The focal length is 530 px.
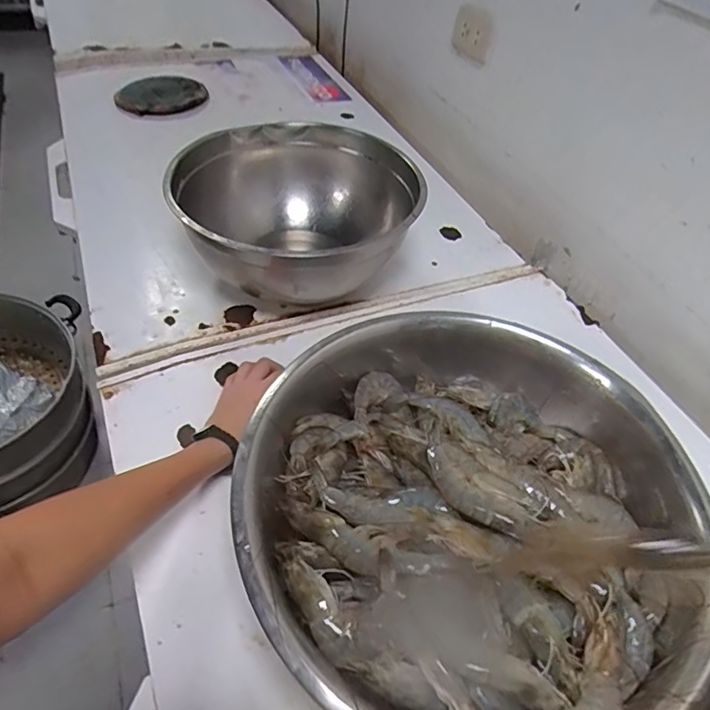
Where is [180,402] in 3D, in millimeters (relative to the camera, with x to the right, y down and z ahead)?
(-203, 55, 616)

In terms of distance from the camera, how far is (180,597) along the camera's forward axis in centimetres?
47.3

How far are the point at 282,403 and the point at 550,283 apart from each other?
1.740 feet

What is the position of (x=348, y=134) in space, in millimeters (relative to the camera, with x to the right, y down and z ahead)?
(-11, -337, 809)

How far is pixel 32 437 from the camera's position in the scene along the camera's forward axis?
1.21 m

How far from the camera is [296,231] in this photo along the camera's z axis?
87.0 cm

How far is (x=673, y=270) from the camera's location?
75.4 centimetres

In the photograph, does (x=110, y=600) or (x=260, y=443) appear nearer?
(x=260, y=443)

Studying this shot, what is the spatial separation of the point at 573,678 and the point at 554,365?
0.28 m

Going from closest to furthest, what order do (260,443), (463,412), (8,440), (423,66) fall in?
(260,443)
(463,412)
(8,440)
(423,66)

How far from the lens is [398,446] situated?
464 mm

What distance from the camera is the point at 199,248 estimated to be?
2.252ft

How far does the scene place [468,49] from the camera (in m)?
1.11

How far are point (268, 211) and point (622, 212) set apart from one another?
21.90 inches

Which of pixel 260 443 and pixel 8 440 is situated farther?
pixel 8 440

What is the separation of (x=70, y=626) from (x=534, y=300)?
1.28m

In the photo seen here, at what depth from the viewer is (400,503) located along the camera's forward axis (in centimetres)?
42.5

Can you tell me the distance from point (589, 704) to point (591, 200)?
0.78 meters

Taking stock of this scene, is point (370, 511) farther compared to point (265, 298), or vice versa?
point (265, 298)

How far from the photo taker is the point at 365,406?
516mm

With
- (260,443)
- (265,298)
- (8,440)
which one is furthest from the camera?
(8,440)

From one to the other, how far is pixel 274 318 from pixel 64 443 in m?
0.84

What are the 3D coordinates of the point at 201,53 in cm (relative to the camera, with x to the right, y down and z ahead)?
(-47.7, -94.1, 165.2)
